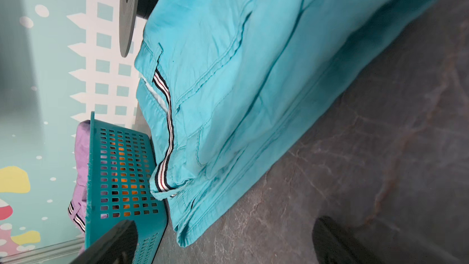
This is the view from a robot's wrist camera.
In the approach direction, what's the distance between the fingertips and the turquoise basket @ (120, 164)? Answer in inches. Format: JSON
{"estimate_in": 7.5}
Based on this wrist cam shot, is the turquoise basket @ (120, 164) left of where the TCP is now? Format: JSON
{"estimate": true}
